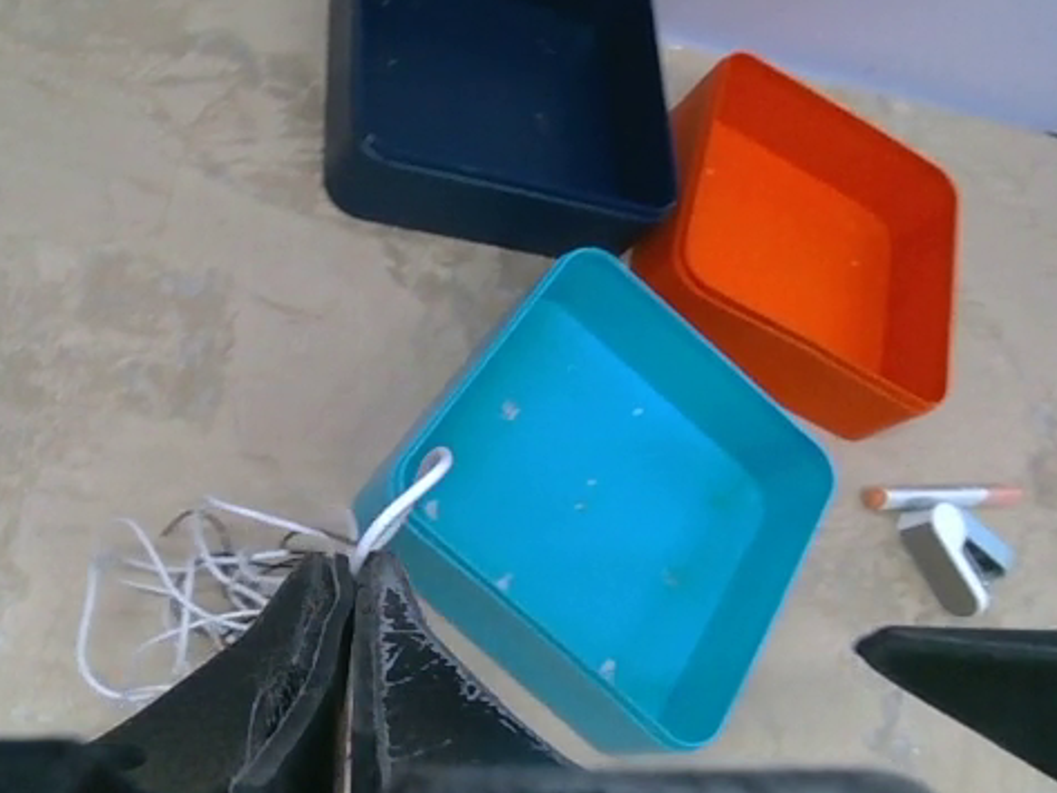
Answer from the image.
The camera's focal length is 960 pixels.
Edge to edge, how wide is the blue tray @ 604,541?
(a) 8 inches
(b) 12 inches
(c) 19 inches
a
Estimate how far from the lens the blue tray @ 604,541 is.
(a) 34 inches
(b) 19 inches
b
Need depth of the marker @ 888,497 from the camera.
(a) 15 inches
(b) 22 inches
b
